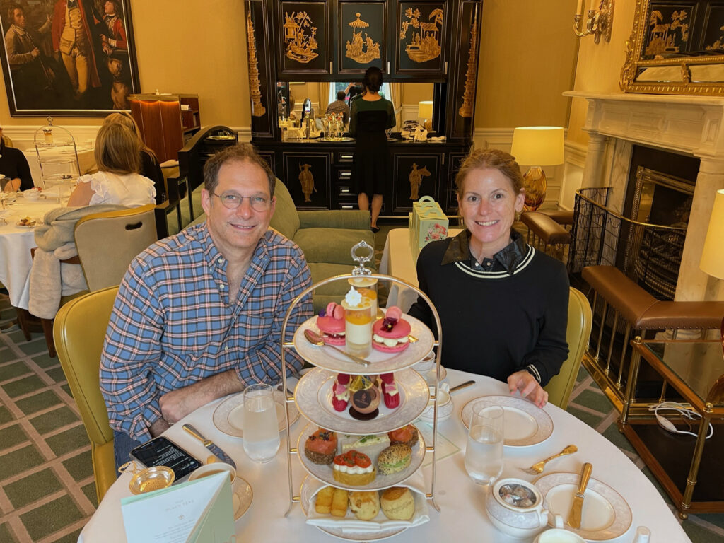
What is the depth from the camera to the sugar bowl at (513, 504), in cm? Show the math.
Edge pixels: (485, 509), (547, 509)
True size across the line of sight: about 11.1 cm
Apparent size = 547 - 485 = 62 px
Focal length: about 520 px
Depth = focal length * true size / apparent size = 520 * 11.1 / 62 = 93.1 cm
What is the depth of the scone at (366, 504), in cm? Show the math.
Edge pixels: (349, 506), (380, 506)
True size across the line of sight: about 5.4 cm
Apparent size = 380 - 349 = 31 px
Depth = focal length * true size / apparent size = 520 * 5.4 / 31 = 90.6 cm
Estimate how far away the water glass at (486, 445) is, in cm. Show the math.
Edge pixels: (486, 406), (482, 484)
True size across the line of sight: about 15.6 cm
Apparent size = sqrt((486 - 482)^2 + (484 - 406)^2) = 78 px
Depth = focal length * true size / apparent size = 520 * 15.6 / 78 = 104.0 cm
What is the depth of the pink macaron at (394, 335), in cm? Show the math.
Edge pixels: (372, 334), (410, 334)
True size across the line of sight: about 6.3 cm
Apparent size = 410 - 372 = 38 px
Depth = focal length * true size / apparent size = 520 * 6.3 / 38 = 86.2 cm
